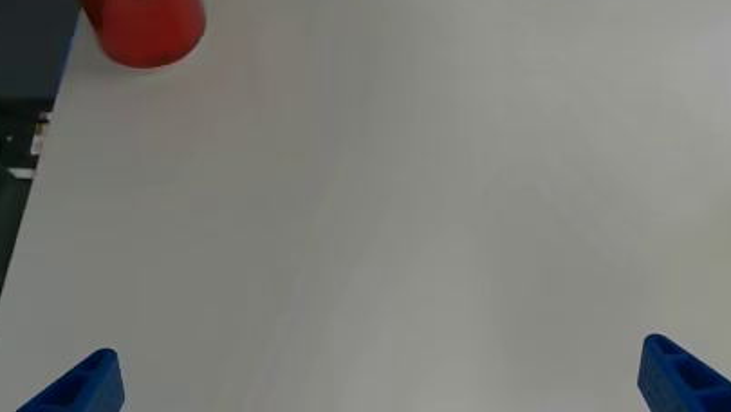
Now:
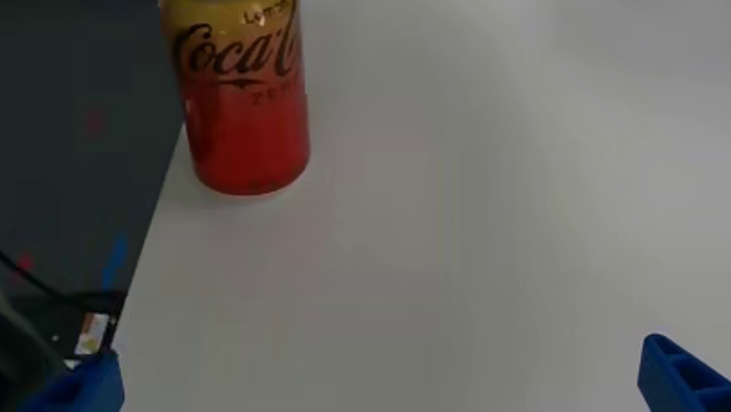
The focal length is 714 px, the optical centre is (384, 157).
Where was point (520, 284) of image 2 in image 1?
[382, 158]
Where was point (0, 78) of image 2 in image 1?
out of view
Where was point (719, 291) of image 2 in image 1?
[553, 168]
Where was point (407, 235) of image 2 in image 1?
[288, 109]
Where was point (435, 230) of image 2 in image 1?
[314, 104]
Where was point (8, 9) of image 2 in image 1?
out of view
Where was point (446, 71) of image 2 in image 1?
out of view
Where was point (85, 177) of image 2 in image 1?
out of view
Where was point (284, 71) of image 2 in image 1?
out of view
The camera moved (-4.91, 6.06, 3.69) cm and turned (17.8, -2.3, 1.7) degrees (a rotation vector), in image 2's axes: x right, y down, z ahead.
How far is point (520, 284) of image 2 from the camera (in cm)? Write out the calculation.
Match in image 1: (382, 158)
Lens distortion: small
Corrected for the turn = (382, 158) rotated by (-17.8, 2.3, -1.7) degrees = (415, 387)
Disparity in x = 415 - 520 = -105 px
Pixels from centre = 415 - 384 = 31 px
Depth = (focal length * move right - pixels from centre * move ahead) / disparity = (714 * (-4.91) - 31 * 3.69) / (-105) = (-3505.74 - 114.39) / (-105) = -3620.13 / (-105) = 34.5 cm
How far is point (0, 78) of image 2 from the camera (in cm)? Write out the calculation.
Match in image 1: out of view, so can't triangulate
Depth by eye ≈ 182.1 cm
